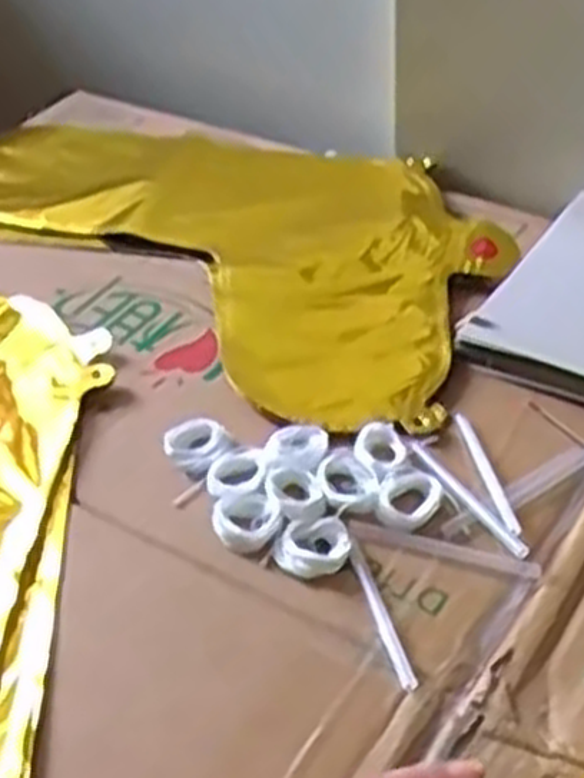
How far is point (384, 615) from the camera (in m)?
0.427
